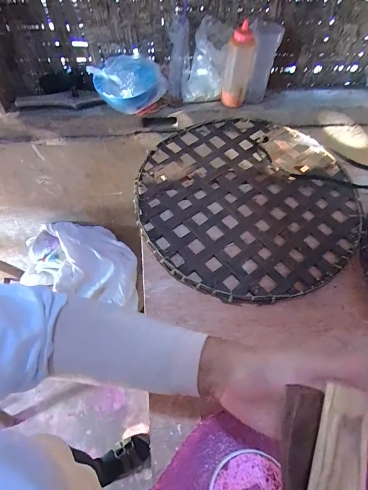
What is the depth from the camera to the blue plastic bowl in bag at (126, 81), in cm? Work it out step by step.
Edge pixels: (93, 84), (166, 84)
Actual size across the view: about 18.4 cm
Apparent size = 166 - 93 = 73 px
Focal length: about 300 px
Distance = focal length * actual size / apparent size = 300 * 18.4 / 73 = 75.6 cm
